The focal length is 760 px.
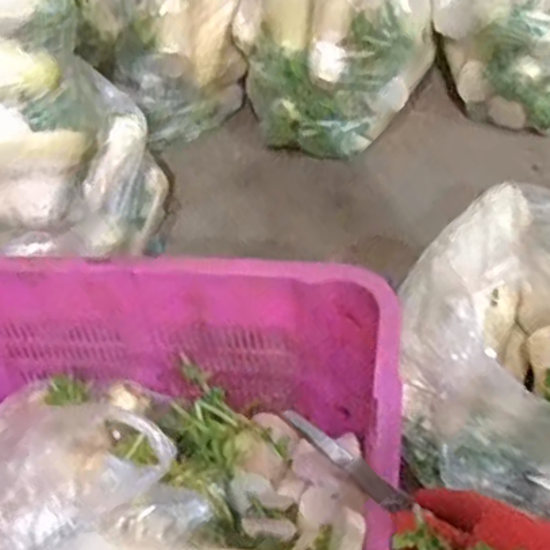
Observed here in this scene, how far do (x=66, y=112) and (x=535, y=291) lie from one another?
64.8 cm

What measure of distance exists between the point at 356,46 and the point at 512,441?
2.544ft

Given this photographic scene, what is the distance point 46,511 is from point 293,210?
841 millimetres

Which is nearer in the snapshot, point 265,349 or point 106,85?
point 265,349

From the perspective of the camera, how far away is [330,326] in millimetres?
921

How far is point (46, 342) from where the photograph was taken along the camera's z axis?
103.5cm

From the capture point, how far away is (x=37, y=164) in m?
1.013

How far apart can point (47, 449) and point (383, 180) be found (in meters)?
0.856

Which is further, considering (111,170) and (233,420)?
(111,170)

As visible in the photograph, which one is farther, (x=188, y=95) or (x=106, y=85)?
(x=188, y=95)

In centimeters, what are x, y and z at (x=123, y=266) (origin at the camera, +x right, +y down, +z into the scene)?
(-17.7, -0.7, 90.6)

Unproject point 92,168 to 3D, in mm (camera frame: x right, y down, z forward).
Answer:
(-263, -151, 1133)

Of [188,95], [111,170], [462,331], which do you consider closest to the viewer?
[462,331]

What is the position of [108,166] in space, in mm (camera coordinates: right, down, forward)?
(-249, -159, 1174)

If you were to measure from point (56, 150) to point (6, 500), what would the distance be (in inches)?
18.95

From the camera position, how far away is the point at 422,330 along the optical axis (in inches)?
37.36

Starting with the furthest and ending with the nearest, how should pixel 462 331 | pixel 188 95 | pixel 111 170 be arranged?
pixel 188 95, pixel 111 170, pixel 462 331

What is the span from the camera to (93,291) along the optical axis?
0.928m

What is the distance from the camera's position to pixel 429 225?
4.393ft

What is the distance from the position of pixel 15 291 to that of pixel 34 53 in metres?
0.294

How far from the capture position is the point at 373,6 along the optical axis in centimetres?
134.7

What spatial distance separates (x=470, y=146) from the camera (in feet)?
5.010

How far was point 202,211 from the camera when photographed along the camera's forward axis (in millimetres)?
1493
